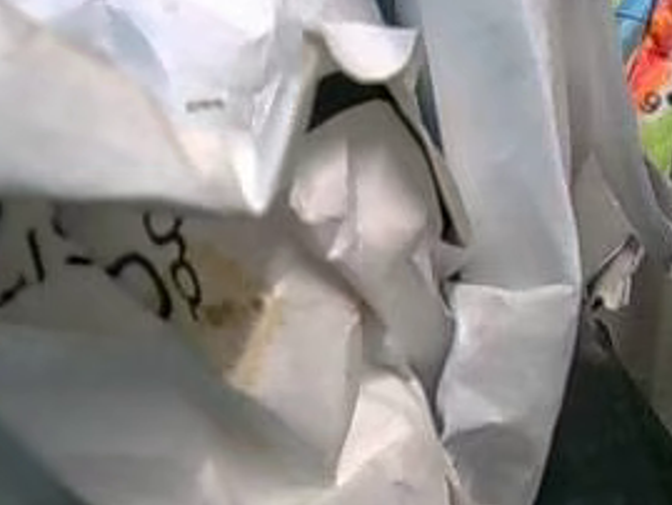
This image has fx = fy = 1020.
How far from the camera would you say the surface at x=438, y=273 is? Looks like 6.7 cm.
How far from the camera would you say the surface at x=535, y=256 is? Looks like 6.6 cm.
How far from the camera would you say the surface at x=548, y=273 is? Looks like 6.6 cm.
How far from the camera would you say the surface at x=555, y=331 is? Looks like 6.5 cm.
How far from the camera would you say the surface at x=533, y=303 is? Looks like 6.6 cm.
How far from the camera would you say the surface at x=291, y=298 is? Looks like 6.0 cm.
